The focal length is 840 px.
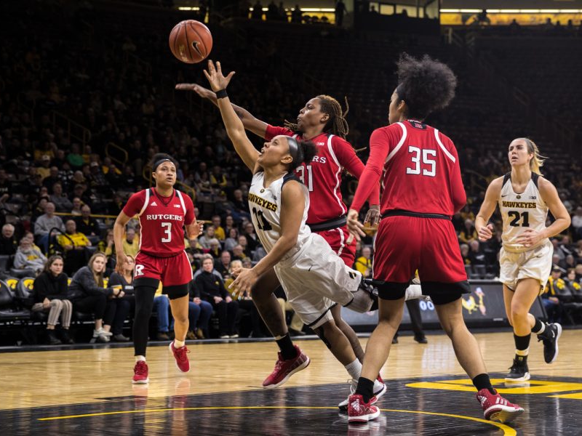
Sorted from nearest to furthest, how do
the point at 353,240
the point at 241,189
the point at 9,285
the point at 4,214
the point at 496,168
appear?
1. the point at 353,240
2. the point at 9,285
3. the point at 4,214
4. the point at 241,189
5. the point at 496,168

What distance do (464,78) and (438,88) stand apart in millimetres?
26334

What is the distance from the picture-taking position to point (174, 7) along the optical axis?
29.4m

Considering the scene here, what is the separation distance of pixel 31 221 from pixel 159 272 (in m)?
6.99

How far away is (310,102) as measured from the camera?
5.65 metres

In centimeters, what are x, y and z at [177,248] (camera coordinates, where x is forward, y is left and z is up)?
(721, 97, -26)

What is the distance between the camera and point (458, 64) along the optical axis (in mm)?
30731

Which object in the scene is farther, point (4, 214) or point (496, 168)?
point (496, 168)

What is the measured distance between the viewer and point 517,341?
23.3 feet

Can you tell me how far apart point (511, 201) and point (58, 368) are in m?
4.44

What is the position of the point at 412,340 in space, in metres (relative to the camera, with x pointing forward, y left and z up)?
(12.61, -1.83, -1.84)

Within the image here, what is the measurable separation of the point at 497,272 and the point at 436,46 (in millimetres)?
16345

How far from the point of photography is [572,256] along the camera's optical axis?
1852cm

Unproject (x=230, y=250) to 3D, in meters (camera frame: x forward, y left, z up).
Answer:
(14.10, 1.02, -0.54)

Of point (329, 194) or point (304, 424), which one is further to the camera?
point (329, 194)

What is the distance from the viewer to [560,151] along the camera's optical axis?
27.7 meters

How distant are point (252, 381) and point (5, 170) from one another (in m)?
9.76

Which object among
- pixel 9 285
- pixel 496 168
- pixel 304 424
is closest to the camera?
pixel 304 424

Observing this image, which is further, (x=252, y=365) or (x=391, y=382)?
(x=252, y=365)

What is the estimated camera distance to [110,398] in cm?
569

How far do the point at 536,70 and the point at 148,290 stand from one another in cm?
2754

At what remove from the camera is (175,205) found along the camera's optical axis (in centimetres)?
730

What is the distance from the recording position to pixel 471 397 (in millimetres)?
5622
